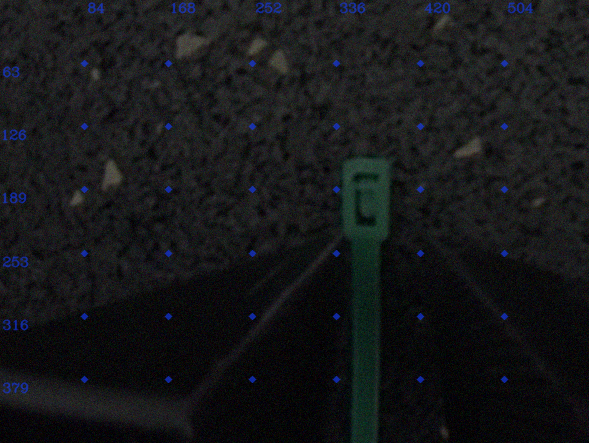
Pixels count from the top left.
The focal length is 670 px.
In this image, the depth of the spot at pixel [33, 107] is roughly 14.3 cm.
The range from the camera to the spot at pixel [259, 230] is 13.0 cm.
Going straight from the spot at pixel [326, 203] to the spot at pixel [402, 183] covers 1.5 cm.
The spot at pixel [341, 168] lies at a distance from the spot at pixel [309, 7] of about 3.2 cm.
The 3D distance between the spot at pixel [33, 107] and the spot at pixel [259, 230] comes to 6.0 cm.
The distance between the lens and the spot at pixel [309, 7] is 12.5 cm.
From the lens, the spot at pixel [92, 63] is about 13.8 cm away.
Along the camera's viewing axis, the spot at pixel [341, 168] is 12.5 cm out.
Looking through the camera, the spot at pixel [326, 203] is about 12.6 cm away.
